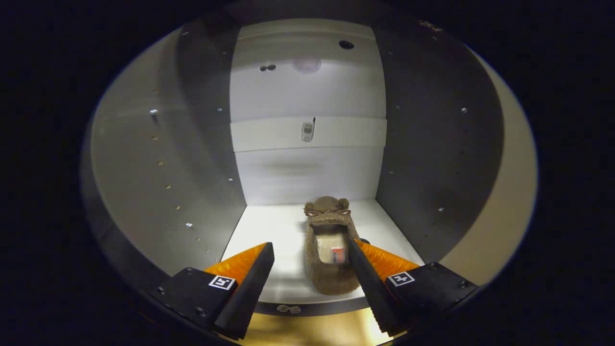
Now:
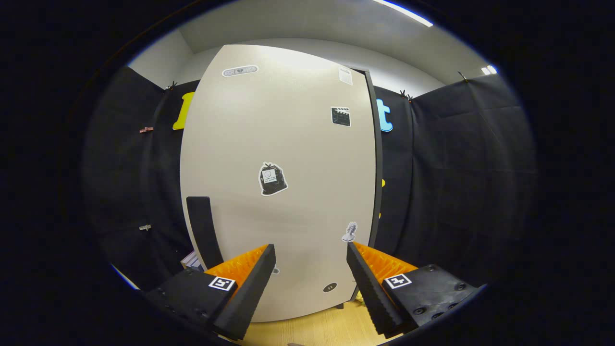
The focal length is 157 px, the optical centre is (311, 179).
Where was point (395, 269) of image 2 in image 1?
on the gripper
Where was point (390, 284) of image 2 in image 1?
on the gripper
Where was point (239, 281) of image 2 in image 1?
on the gripper
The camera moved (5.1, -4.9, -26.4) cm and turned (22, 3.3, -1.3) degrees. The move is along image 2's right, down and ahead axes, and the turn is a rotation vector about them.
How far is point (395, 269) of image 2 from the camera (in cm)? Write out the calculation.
Same point in image 1: it moves with the camera, so can't triangulate
Depth by eye ≈ 8.0 cm
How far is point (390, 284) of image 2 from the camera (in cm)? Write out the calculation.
Same point in image 1: it moves with the camera, so can't triangulate
Depth by eye ≈ 5.9 cm
